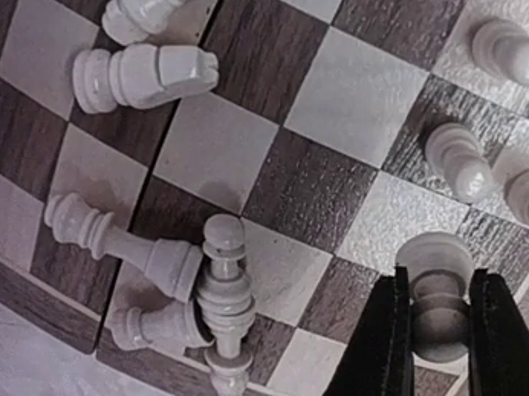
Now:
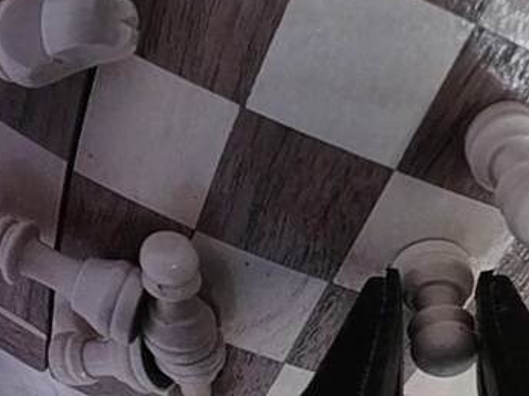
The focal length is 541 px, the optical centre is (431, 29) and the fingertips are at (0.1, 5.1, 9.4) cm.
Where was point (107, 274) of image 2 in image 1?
[176, 247]
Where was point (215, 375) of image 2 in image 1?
[246, 330]
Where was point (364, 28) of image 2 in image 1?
[361, 75]
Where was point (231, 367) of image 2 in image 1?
[255, 333]
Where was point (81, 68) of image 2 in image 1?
[175, 97]
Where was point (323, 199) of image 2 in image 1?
[331, 191]
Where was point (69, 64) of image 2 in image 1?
[171, 94]
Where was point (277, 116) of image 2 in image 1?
[304, 133]
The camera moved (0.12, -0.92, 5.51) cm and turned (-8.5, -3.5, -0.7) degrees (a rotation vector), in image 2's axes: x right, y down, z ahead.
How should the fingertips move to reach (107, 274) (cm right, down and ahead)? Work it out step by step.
In image 1: (176, 247)
Lens distortion: too large to triangulate
Estimated depth ≈ 8.6 cm
Right of the camera ≈ -6.4 cm
Down from the camera ≈ 4.8 cm
Offset = (right, down, depth) − fingertips = (-6.4, 4.8, 8.6) − (0.1, 5.1, 9.4) = (-6.5, -0.3, -0.8) cm
Between the fingers? no
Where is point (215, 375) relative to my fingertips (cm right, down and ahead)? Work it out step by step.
In image 1: (246, 330)
Lens distortion: too large to triangulate
Estimated depth ≈ 9.4 cm
Right of the camera ≈ -4.7 cm
Down from the camera ≈ 7.5 cm
Offset = (right, down, depth) − fingertips = (-4.7, 7.5, 9.4) − (0.1, 5.1, 9.4) = (-4.8, 2.4, 0.0) cm
Between the fingers? no
